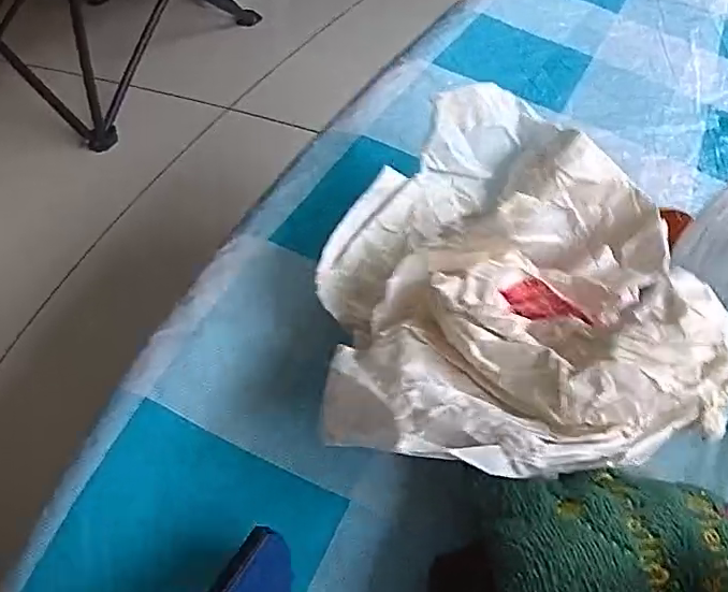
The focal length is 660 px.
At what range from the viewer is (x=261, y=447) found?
14.0 cm

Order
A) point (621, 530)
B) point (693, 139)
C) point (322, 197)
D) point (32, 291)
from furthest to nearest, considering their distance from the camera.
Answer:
1. point (32, 291)
2. point (693, 139)
3. point (322, 197)
4. point (621, 530)

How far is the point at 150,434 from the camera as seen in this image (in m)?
0.14

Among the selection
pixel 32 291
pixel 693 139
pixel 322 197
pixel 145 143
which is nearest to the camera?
pixel 322 197

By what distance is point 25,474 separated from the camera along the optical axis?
593mm

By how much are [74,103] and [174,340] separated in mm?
985

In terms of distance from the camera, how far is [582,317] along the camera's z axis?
0.12 m

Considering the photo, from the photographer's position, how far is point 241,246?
179 millimetres

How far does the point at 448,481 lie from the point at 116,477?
0.238ft

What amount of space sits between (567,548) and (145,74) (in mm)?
1113

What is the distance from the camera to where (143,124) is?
0.95 metres

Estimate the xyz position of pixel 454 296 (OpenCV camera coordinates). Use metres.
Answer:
(0.016, 0.000, 0.119)

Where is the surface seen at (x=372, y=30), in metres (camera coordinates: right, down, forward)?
(-0.005, -0.482, 1.150)

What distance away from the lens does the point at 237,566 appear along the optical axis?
3.81 inches

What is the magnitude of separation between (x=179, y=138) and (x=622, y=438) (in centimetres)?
92.3

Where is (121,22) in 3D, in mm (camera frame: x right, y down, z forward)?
(-495, -526, 1158)

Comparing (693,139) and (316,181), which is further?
(693,139)

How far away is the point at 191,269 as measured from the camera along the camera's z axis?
2.525ft

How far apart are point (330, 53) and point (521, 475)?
1.09 metres

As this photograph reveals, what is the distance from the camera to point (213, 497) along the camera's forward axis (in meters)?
0.13

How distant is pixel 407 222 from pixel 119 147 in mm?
884

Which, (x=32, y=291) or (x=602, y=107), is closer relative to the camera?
(x=602, y=107)

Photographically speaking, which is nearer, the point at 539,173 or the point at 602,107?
the point at 539,173
